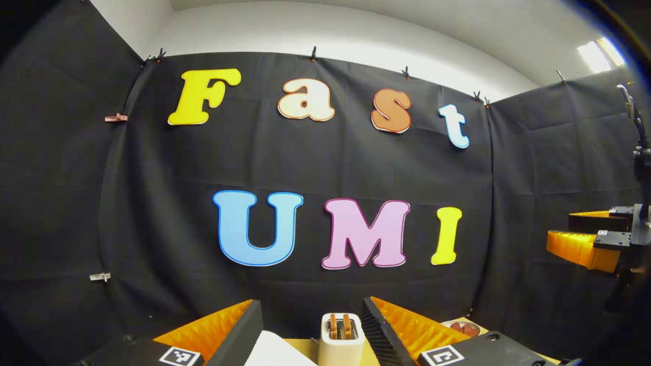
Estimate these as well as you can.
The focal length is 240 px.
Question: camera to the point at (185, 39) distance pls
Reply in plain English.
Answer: I'd say 88.8 centimetres.

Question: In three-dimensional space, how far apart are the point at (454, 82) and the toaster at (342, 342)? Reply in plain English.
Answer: 154.9 centimetres or so.

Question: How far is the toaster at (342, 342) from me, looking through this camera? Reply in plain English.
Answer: 49.9 centimetres or so.

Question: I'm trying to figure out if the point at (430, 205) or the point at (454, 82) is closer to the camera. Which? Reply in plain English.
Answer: The point at (430, 205) is closer.

